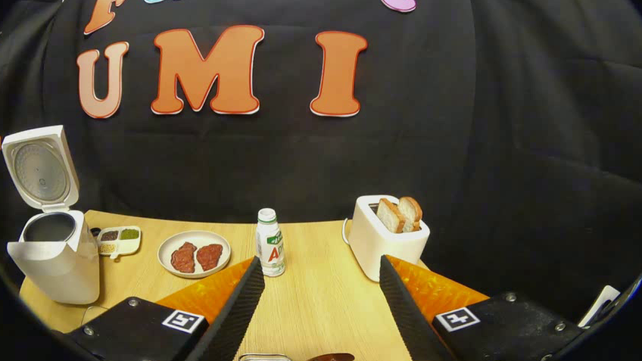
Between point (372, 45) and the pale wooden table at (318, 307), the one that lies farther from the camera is point (372, 45).
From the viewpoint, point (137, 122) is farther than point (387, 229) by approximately 11.5 centimetres.
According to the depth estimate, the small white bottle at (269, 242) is 49.9 centimetres from the camera.
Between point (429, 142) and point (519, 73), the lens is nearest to point (519, 73).
